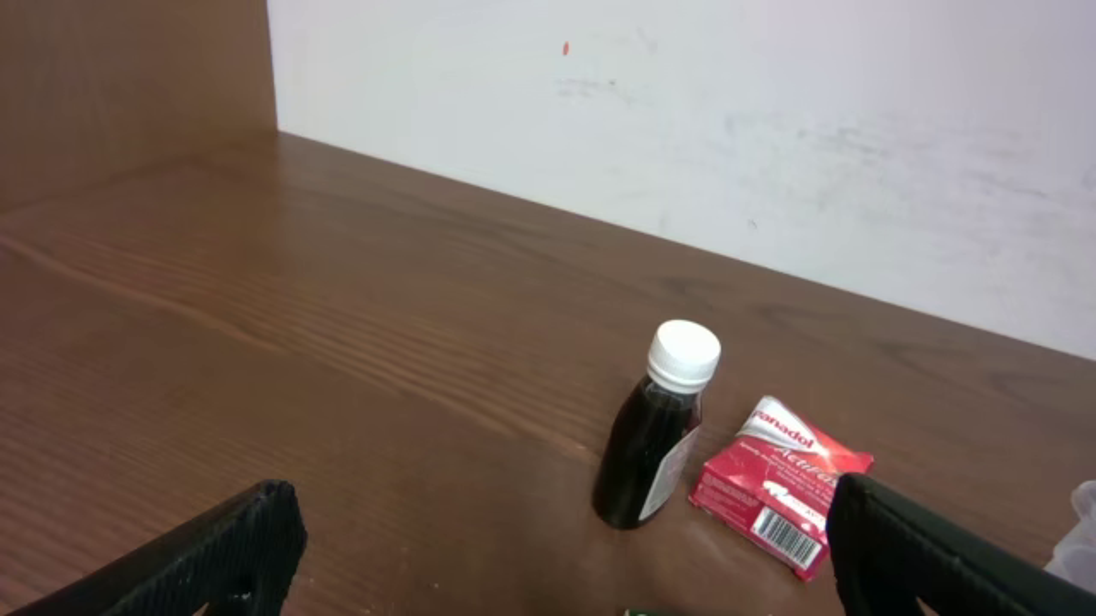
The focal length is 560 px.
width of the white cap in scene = 29mm.
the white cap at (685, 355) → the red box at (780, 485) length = 104mm.
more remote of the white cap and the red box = The red box.
